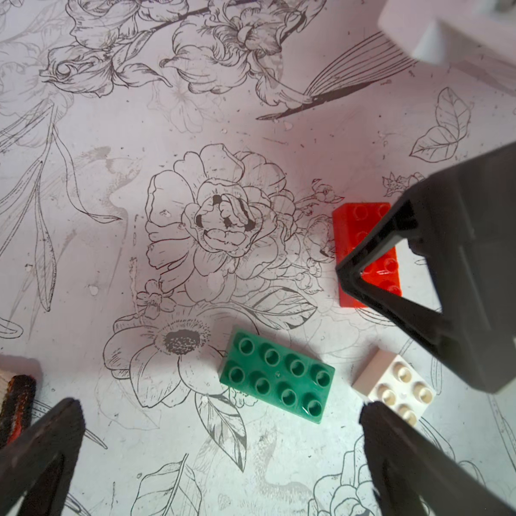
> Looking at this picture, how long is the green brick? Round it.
6 cm
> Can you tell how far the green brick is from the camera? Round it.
17 cm
